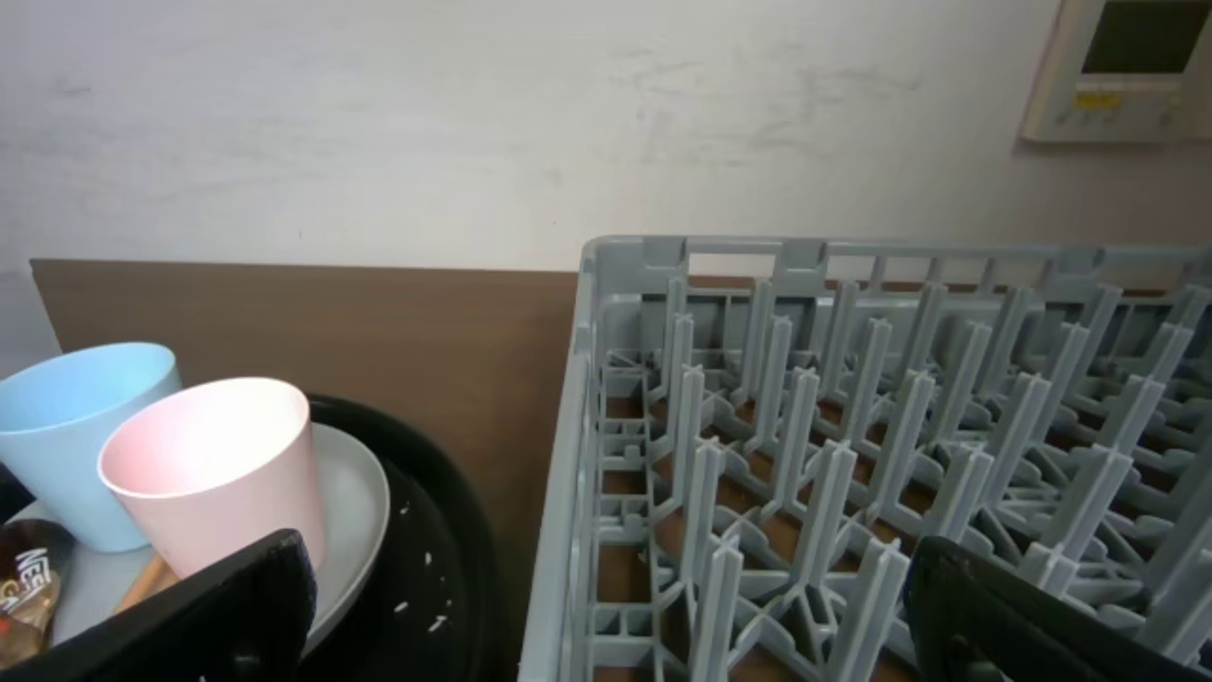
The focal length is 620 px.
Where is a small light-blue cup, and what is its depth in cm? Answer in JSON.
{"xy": [78, 394], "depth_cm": 30.5}
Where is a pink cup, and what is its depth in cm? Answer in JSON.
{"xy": [209, 461], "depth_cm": 28.2}
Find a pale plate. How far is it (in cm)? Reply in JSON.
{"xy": [355, 495], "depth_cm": 33.2}
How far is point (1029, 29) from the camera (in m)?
0.511
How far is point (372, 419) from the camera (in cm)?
37.4
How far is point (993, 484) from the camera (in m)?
0.327
